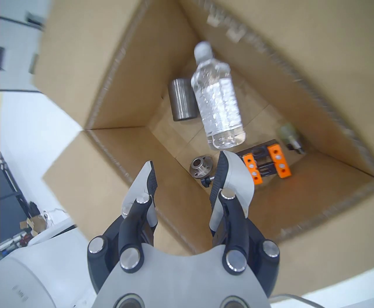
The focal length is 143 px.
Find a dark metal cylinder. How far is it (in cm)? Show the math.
Position in the image: (181, 99)
Edges: (178, 78), (187, 119)
Size in the image = sqrt((187 - 178)**2 + (119 - 78)**2) = 42 px
Real size ~ 7.7 cm
Depth = focal length * real size / size in the image = 143 * 7.7 / 42 = 26.2 cm
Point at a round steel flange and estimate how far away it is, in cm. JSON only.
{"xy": [199, 166], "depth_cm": 29.8}
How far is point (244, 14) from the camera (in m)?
0.111
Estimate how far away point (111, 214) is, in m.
0.220
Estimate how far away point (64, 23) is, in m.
0.173
